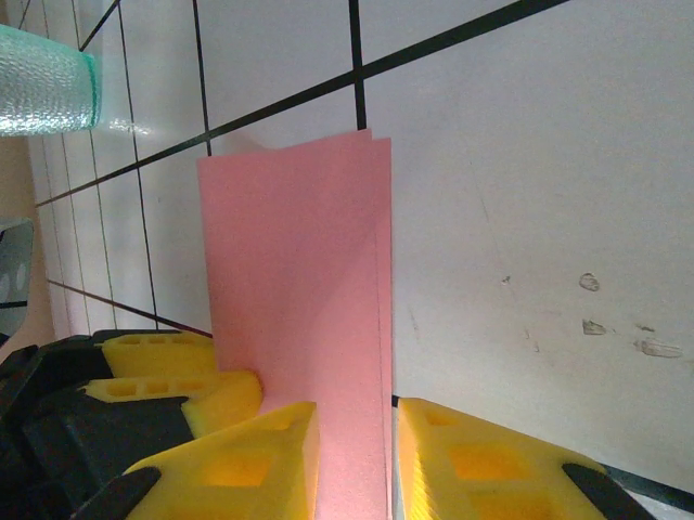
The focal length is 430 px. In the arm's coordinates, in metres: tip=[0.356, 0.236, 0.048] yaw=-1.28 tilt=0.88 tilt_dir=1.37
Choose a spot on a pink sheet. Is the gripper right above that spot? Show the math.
Pink sheet: at (297, 216)
Spot straight below the gripper: (450, 380)
Offset right in the picture ~ -0.063 m
Offset up in the picture ~ 0.046 m
Picture right, in the arm's axes = (cos(yaw), sin(yaw)) = (cos(-1.28), sin(-1.28)) = (0.287, -0.958)
Picture up, in the arm's axes = (-sin(yaw), cos(yaw)) = (0.958, 0.287)
Move = offset right * picture right + offset up * picture up = -0.063 * (0.287, -0.958) + 0.046 * (0.958, 0.287) = (0.026, 0.074) m
Target = tip + move = (0.356, 0.236) + (0.026, 0.074) = (0.382, 0.310) m
Length of the move = sqrt(0.026**2 + 0.074**2) = 0.078 m
Lined up (within 0.02 m)? 0.078 >= 0.02, so no
